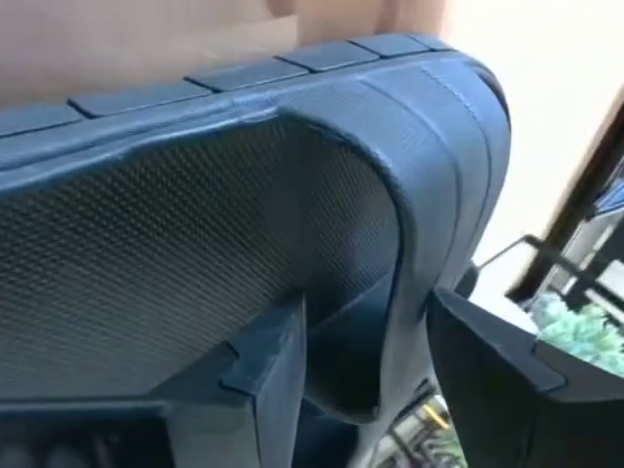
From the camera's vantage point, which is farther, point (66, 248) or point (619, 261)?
point (619, 261)

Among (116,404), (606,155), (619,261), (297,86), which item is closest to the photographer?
(116,404)

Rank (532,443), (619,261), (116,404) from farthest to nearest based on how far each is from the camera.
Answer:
1. (619,261)
2. (532,443)
3. (116,404)

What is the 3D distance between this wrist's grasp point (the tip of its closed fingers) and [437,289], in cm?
1.6

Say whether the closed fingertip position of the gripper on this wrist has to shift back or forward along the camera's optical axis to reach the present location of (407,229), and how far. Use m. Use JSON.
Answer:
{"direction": "back", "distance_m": 0.026}

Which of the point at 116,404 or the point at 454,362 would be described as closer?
the point at 116,404

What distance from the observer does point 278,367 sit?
0.070 metres

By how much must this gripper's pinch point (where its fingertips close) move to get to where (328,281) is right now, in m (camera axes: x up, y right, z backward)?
(0.004, -0.012, -0.024)

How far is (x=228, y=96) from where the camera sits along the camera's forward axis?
0.080 m

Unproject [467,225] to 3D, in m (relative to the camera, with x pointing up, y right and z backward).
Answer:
(0.002, 0.039, -0.103)

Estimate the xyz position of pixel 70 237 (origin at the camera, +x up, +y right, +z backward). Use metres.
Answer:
(-0.001, -0.043, -0.079)

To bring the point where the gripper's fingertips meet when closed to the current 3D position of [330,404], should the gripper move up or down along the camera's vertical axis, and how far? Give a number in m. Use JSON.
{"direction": "down", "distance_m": 0.031}

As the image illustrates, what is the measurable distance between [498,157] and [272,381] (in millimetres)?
79

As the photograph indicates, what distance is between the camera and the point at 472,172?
3.76 inches

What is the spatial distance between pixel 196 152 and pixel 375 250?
73 mm

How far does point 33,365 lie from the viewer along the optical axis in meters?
0.092

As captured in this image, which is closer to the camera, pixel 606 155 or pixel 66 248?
pixel 66 248

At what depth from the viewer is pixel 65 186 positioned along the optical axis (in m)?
0.071

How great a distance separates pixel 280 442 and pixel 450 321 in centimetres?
4.2

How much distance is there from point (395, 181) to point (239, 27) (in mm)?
57

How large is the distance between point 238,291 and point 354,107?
58mm

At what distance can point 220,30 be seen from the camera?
0.099 metres

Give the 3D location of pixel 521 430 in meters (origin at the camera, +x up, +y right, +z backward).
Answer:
(-0.031, 0.033, -0.063)

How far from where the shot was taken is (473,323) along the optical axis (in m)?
0.082

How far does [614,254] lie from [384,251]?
4835 mm

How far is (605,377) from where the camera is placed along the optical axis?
0.202 ft

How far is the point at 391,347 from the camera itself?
0.325 feet
